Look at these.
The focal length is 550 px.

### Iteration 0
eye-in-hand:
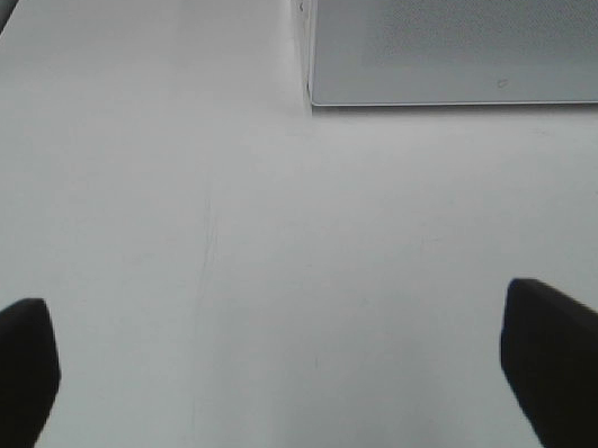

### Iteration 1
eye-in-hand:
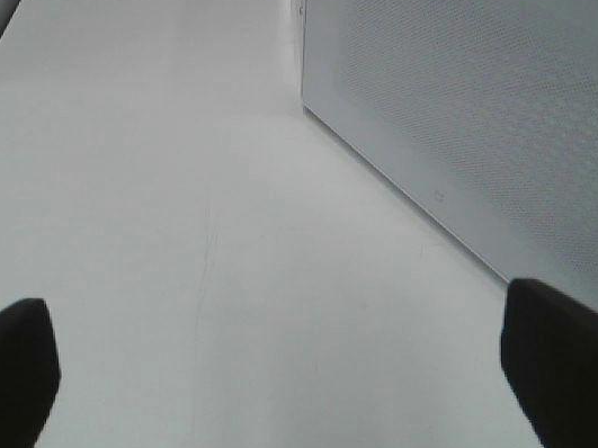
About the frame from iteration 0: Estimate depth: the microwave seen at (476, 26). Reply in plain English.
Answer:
0.476 m.
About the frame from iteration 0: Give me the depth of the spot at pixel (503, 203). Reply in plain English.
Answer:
Approximately 0.480 m.
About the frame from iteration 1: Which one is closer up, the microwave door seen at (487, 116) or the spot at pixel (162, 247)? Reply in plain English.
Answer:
Going with the microwave door seen at (487, 116).
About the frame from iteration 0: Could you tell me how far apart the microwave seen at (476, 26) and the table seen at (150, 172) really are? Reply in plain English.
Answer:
About 0.313 m.
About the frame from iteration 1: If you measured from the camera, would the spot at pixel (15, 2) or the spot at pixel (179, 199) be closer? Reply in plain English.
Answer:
The spot at pixel (179, 199).
